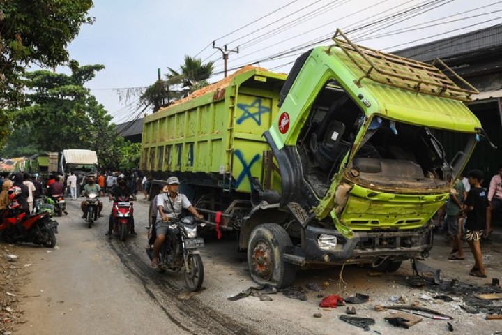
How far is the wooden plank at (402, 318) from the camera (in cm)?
444.9
